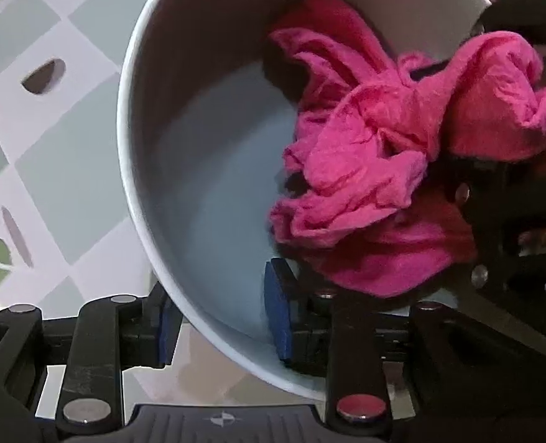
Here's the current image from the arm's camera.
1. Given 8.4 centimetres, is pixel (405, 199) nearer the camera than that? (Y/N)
N.
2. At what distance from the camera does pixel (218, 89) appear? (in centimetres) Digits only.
14.7
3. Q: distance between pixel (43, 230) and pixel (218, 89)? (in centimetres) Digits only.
16.4
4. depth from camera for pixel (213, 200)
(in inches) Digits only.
5.9
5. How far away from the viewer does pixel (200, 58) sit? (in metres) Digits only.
0.134
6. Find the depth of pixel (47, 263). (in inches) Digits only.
9.5
